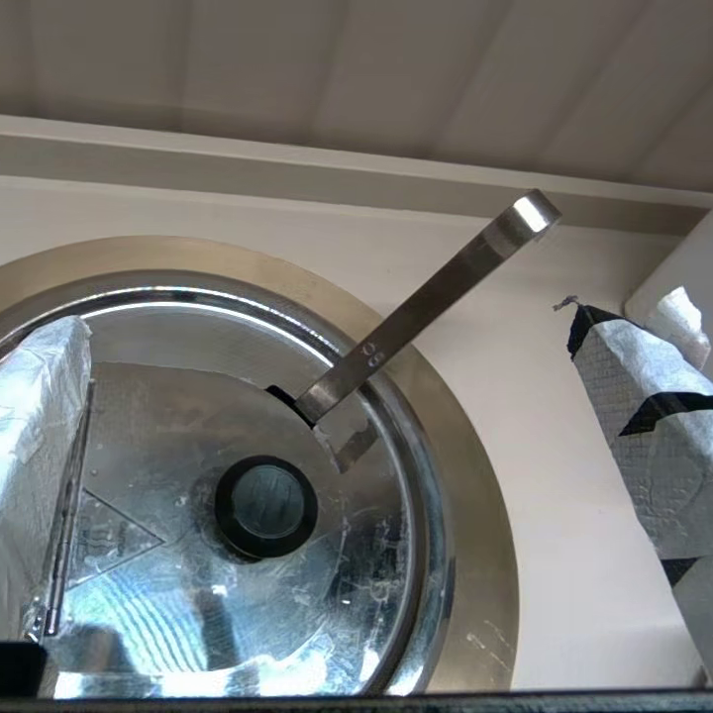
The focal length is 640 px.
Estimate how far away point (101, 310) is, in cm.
30.6
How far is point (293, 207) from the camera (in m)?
0.370
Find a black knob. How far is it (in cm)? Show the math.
Pixel: (264, 496)
Edges: (253, 456), (278, 555)
Apparent size = sqrt((278 - 253)**2 + (555 - 456)**2) = 102 px
Actual size ~ 4.2 cm
Depth = focal length * actual size / apparent size = 640 * 4.2 / 102 = 26.4 cm
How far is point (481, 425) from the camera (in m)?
0.322
